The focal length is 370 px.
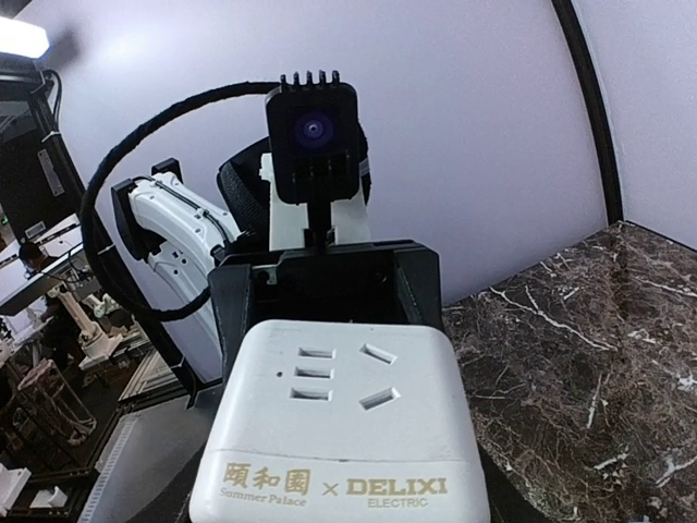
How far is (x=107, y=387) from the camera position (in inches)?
103.50

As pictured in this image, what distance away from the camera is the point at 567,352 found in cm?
43.8

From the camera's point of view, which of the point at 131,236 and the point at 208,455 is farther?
the point at 131,236

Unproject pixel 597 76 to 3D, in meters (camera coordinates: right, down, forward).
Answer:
(0.525, -0.376, 0.566)

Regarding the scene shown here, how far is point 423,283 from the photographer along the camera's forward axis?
5.63 inches

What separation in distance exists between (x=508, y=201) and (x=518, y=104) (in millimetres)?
191

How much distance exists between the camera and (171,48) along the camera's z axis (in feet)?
1.73

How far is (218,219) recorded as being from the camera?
347mm

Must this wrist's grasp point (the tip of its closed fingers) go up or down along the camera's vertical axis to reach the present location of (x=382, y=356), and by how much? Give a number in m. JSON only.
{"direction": "up", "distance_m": 0.030}

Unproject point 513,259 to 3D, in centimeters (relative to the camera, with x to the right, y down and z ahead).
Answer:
(36.0, -0.5, 71.1)

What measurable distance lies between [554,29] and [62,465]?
3.43 metres

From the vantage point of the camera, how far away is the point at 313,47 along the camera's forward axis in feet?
1.81

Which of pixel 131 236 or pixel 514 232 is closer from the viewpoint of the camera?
pixel 131 236

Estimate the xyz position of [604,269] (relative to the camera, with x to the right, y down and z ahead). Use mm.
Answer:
(467, 13, 541)

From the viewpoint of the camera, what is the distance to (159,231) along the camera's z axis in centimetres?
38.3

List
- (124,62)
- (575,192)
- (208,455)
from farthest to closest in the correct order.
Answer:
(575,192) > (124,62) > (208,455)

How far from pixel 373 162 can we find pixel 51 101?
635 millimetres

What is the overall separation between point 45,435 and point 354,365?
3078 mm

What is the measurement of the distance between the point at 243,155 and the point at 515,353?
45.5 centimetres

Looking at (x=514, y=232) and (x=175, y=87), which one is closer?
(x=175, y=87)

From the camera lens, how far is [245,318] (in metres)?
0.13

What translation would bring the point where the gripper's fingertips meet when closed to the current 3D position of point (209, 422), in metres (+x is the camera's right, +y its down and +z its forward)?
(-0.242, 0.247, 0.534)

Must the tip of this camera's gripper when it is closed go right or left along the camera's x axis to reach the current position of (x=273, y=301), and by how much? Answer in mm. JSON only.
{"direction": "left", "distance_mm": 30}

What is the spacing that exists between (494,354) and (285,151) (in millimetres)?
478

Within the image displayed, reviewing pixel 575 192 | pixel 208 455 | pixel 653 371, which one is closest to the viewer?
pixel 208 455

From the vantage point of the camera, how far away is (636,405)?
1.017ft

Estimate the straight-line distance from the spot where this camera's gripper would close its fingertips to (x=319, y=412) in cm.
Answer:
3.3
